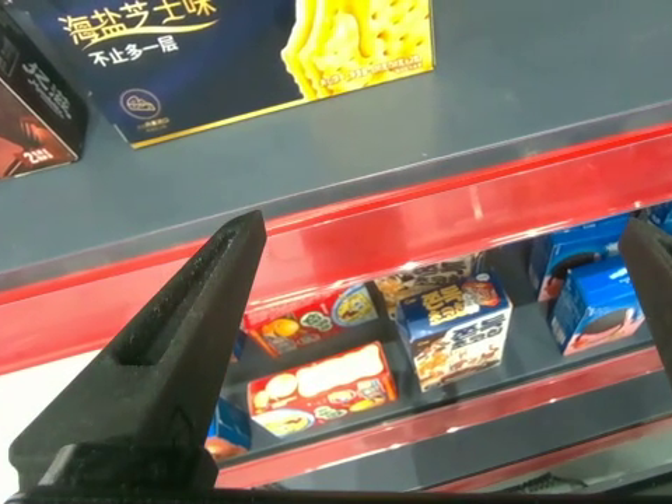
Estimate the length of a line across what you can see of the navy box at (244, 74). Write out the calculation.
True size ≈ 15.1 cm
Opposite edges: (72, 74), (420, 74)
Apparent size = 420 - 72 = 348 px
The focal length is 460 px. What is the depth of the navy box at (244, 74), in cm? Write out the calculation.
Distance = focal length * true size / apparent size = 460 * 15.1 / 348 = 20.0 cm
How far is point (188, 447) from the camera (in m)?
0.082
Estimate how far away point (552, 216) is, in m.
0.219
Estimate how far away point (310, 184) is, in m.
0.198
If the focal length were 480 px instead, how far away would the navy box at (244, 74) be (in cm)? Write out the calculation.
Distance = focal length * true size / apparent size = 480 * 15.1 / 348 = 20.8 cm
